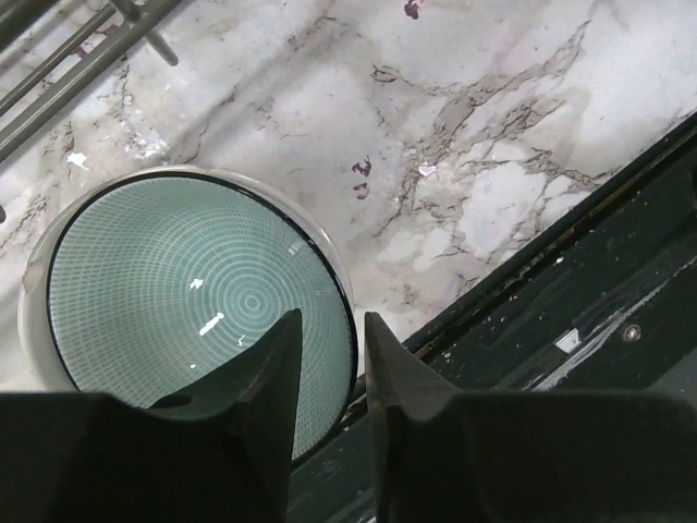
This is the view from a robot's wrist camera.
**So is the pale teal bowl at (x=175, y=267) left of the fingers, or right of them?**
Left

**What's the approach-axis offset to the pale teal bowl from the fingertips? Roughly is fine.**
Approximately 2 cm

